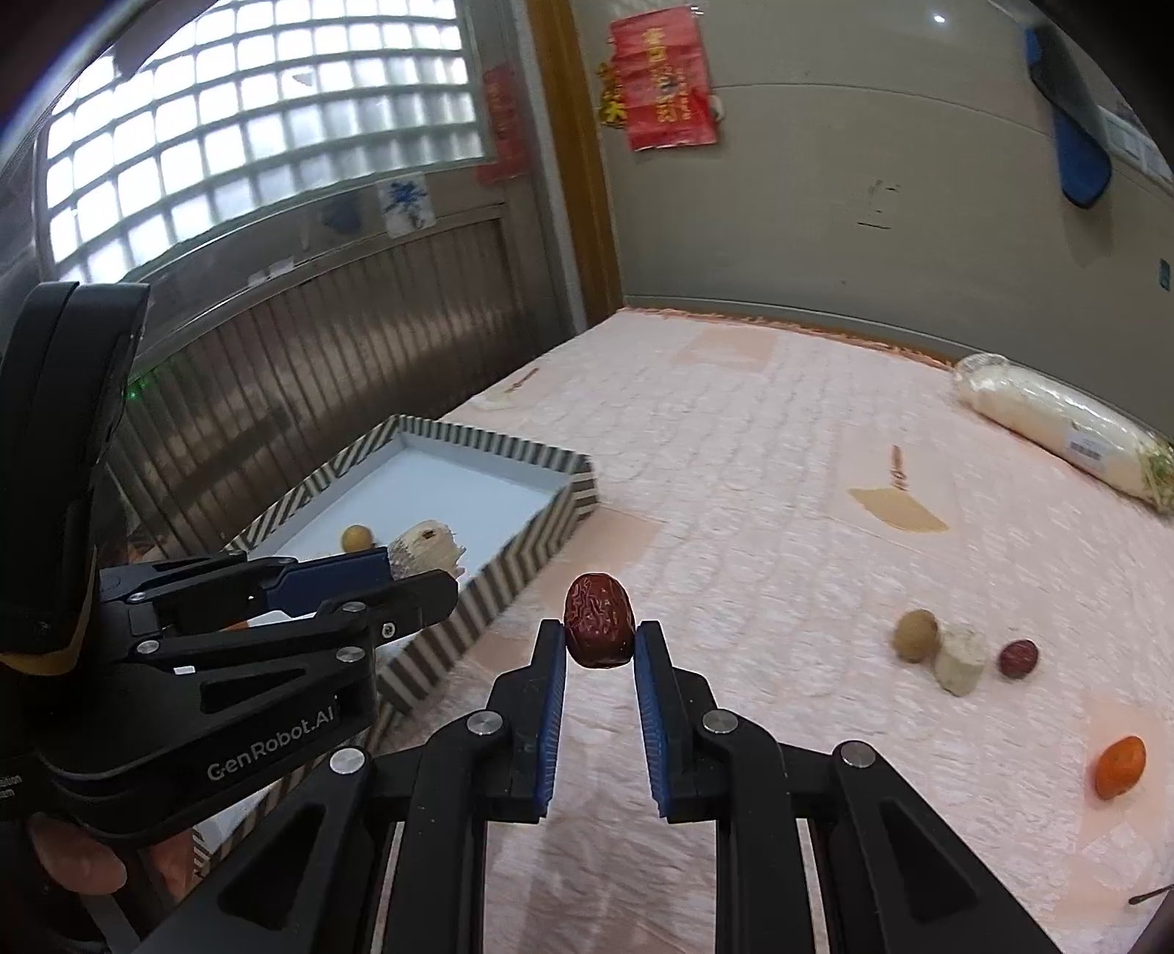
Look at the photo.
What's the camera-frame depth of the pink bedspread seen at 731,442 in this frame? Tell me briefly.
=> I'd say 336mm.
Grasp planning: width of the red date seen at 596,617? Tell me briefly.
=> Around 20mm, I'd say.
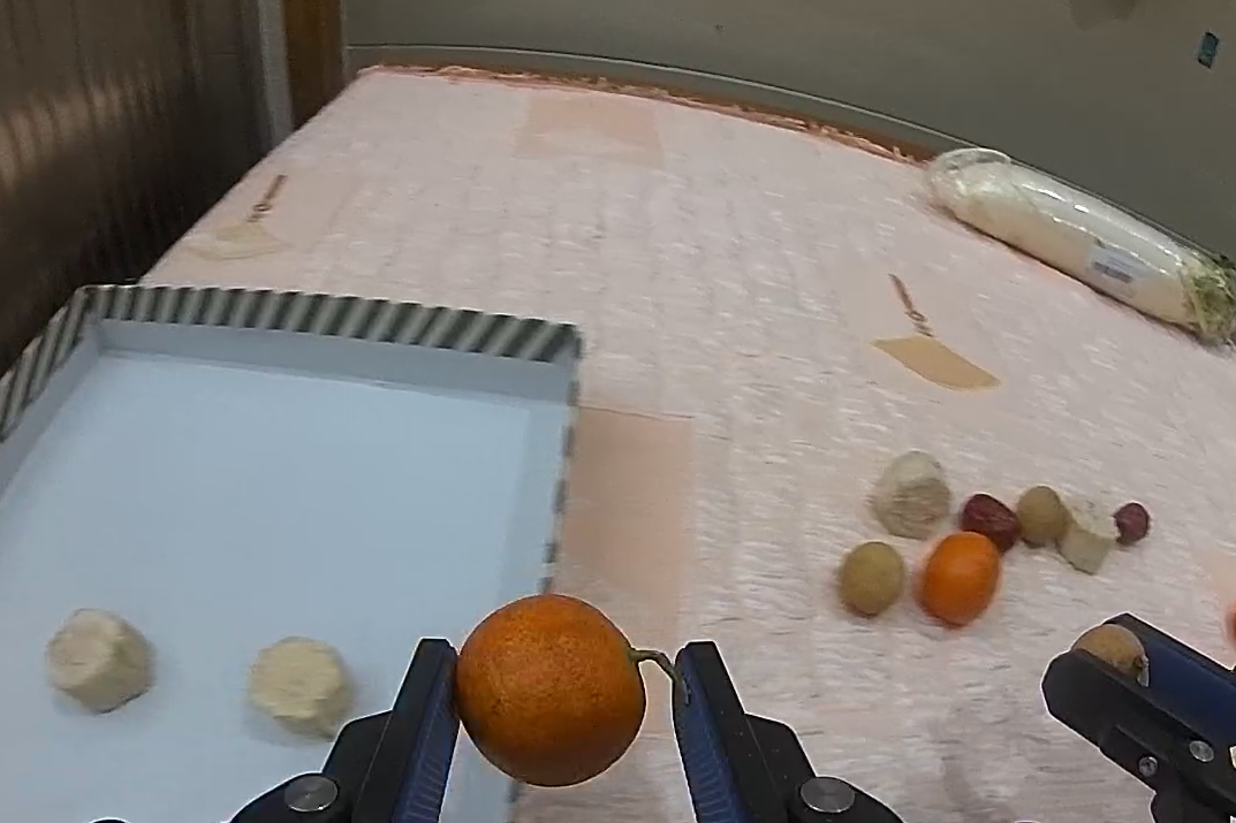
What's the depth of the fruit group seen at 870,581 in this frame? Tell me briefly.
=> I'd say 219mm.
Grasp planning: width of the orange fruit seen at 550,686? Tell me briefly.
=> Around 32mm, I'd say.
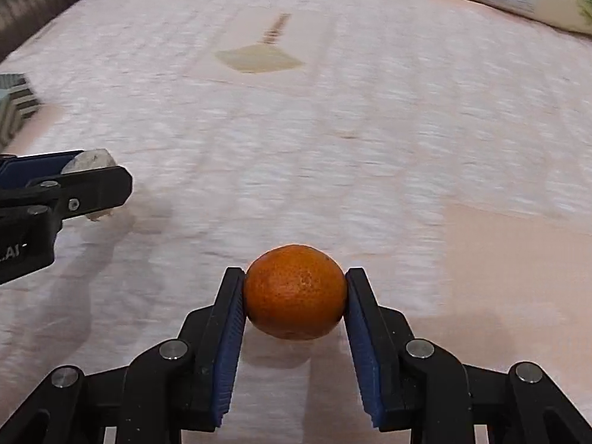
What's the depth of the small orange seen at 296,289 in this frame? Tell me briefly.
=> I'd say 104mm.
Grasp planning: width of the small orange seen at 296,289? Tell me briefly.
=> Around 32mm, I'd say.
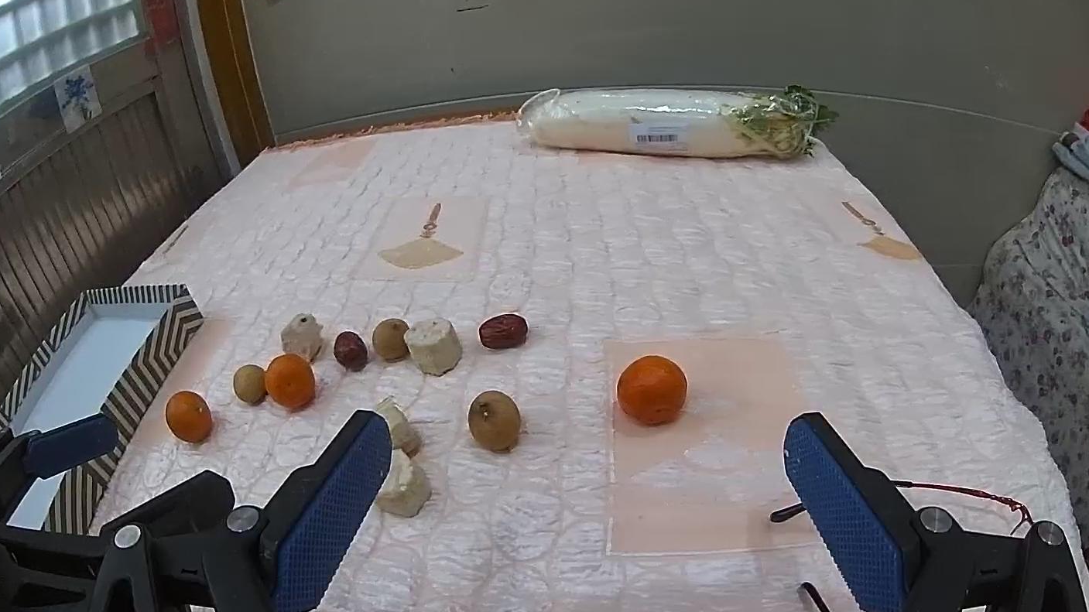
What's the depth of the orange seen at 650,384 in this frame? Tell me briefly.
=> I'd say 219mm.
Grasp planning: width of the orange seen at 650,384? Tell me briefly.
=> Around 34mm, I'd say.
